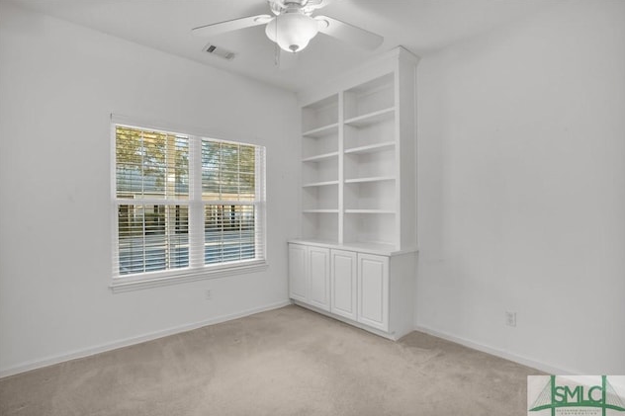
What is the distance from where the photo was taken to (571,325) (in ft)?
7.94

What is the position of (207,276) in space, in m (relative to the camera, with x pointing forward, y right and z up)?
(3.53, -1.12, -0.73)

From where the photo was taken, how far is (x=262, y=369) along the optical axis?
2.56 metres

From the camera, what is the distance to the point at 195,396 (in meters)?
2.19

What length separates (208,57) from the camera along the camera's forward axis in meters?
3.32

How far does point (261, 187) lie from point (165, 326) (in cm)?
182

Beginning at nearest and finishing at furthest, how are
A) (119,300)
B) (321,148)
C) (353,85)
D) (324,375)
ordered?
(324,375) < (119,300) < (353,85) < (321,148)

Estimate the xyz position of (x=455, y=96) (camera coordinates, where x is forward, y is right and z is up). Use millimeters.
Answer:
(3086, 1334, 1043)

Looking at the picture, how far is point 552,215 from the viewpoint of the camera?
2.50 metres

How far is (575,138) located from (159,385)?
345 cm

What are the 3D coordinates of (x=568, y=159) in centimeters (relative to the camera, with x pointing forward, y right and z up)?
(243, 188, 36)

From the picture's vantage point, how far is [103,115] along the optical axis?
2882 millimetres

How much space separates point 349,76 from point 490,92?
1.45 m

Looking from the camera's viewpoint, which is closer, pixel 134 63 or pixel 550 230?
pixel 550 230

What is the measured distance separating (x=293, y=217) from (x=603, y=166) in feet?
10.1

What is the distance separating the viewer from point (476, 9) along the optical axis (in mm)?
2521

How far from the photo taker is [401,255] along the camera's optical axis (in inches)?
126

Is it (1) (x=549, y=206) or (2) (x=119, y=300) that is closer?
(1) (x=549, y=206)

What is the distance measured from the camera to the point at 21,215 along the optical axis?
2512 millimetres

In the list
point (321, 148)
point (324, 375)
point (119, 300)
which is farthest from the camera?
point (321, 148)

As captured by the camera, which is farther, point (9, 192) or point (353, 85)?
point (353, 85)

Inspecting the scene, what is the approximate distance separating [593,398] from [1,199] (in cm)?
433

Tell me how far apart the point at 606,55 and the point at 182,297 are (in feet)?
13.2
